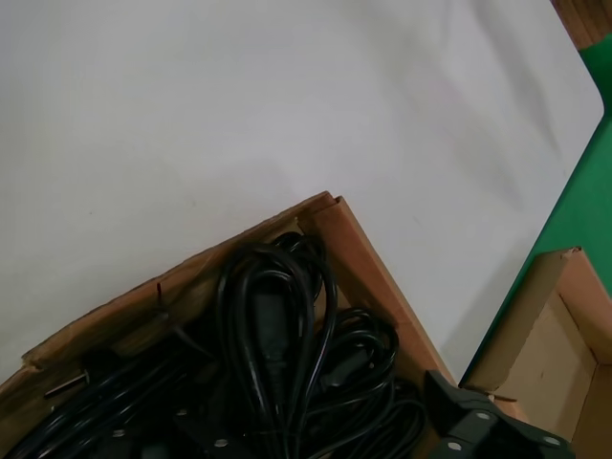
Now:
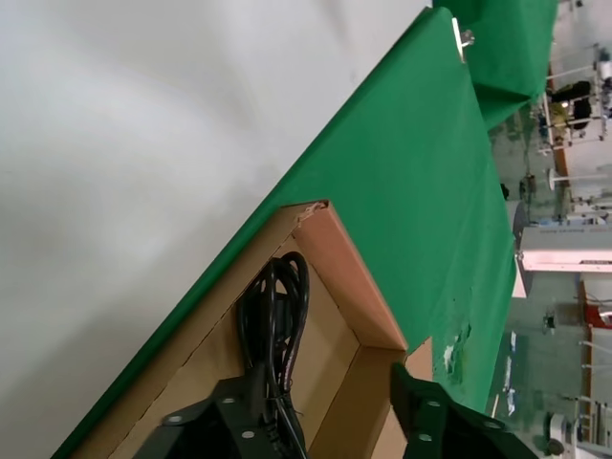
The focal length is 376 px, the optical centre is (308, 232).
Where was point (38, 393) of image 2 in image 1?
[465, 326]
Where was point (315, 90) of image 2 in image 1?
[546, 183]
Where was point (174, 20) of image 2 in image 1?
[488, 154]
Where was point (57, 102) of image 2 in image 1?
[460, 195]
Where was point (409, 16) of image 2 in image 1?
[593, 127]
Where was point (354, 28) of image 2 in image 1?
[561, 142]
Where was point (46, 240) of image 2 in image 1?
[462, 255]
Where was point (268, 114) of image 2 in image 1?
[527, 199]
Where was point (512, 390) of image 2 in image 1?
out of view
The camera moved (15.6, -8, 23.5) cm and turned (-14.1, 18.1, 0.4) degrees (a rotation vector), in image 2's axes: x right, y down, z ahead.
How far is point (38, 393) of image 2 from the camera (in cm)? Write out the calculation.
In image 1: (465, 326)
Lens distortion: small
Without the rotation = (465, 326) rotated by (14.1, -18.1, -0.4) degrees = (335, 227)
Disparity in x = 335 - 38 = 297 px
Pixels from centre = 335 - 308 = 27 px
Depth = (focal length * move right - pixels from centre * move ahead) / disparity = (376 * 15.6 - 27 * 23.5) / 297 = (5865.6 - 634.5) / 297 = 5231.1 / 297 = 17.6 cm
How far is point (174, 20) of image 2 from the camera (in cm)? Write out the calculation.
In image 1: (488, 154)
Lens distortion: small
Without the rotation = (488, 154) rotated by (14.1, -18.1, -0.4) degrees = (365, 62)
Disparity in x = 365 - 174 = 191 px
Pixels from centre = 365 - 308 = 57 px
Depth = (focal length * move right - pixels from centre * move ahead) / disparity = (376 * 15.6 - 57 * 23.5) / 191 = (5865.6 - 1339.5) / 191 = 4526.1 / 191 = 23.7 cm
